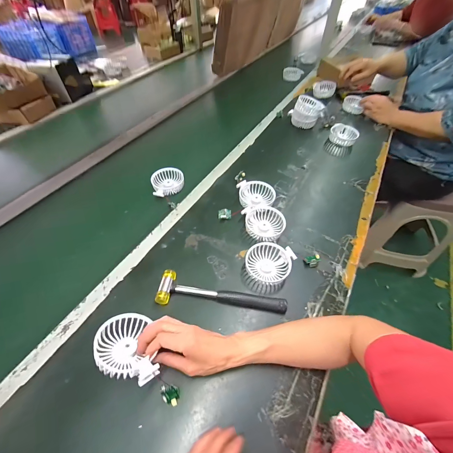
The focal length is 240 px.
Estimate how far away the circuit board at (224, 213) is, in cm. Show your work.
Endpoints: (217, 214), (231, 214)
Real size: about 3.3 cm
Apparent size = 231 - 217 = 14 px
Distance = focal length * real size / apparent size = 240 * 3.3 / 14 = 56.6 cm
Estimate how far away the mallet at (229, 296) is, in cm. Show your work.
Endpoints: (156, 293), (287, 303)
Real size: about 25.1 cm
Apparent size = sqrt((287 - 156)^2 + (303 - 293)^2) = 131 px
Distance = focal length * real size / apparent size = 240 * 25.1 / 131 = 46.0 cm
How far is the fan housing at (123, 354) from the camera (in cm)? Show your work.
Endpoints: (139, 313), (139, 386)
Real size: about 10.7 cm
Apparent size = 386 - 313 = 73 px
Distance = focal length * real size / apparent size = 240 * 10.7 / 73 = 35.2 cm
